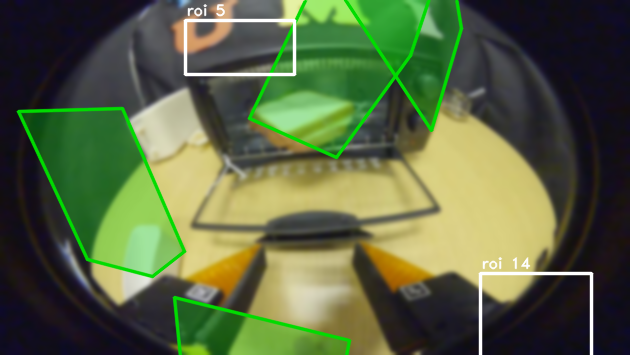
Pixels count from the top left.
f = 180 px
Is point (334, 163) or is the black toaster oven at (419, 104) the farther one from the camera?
Point (334, 163).
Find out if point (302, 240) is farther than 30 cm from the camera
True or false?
False.
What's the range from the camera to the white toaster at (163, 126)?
About 29.3 cm.
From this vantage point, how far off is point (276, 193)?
About 23.6 cm.
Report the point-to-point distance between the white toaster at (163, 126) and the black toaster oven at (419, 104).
About 49.4 cm.
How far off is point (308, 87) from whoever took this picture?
About 35.2 cm.
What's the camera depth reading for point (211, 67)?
About 14.4 cm.
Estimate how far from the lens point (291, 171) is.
About 26.8 cm.
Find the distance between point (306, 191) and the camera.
About 23.5 cm.
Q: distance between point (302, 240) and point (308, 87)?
About 35.3 cm.
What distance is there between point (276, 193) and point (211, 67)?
About 20.4 cm.
